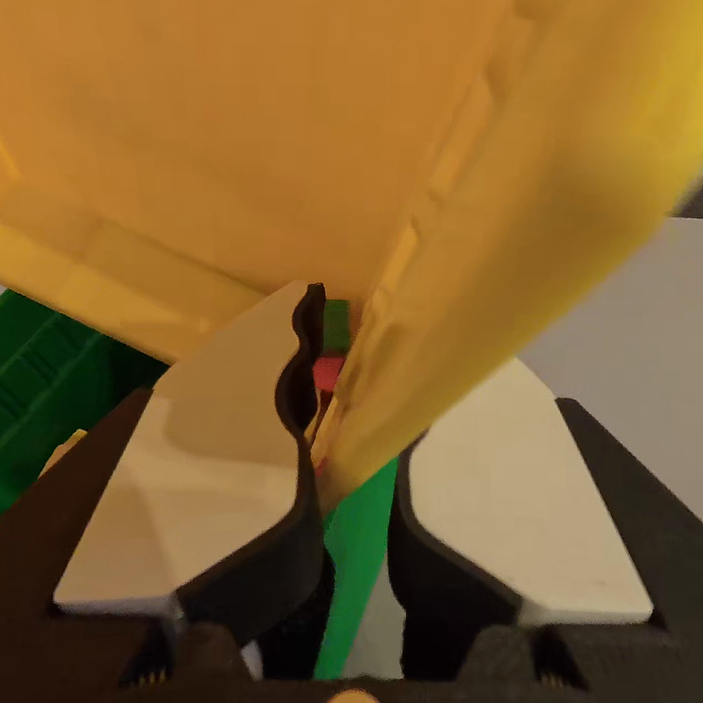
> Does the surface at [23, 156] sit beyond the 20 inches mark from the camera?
No.
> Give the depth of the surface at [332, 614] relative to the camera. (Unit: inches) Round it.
Approximately 8 inches.
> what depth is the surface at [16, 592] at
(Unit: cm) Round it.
6 centimetres, roughly.
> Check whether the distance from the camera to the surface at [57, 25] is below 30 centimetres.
Yes.
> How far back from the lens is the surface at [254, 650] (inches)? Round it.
Around 8 inches.
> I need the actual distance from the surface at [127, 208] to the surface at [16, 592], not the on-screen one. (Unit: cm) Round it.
approx 19 centimetres
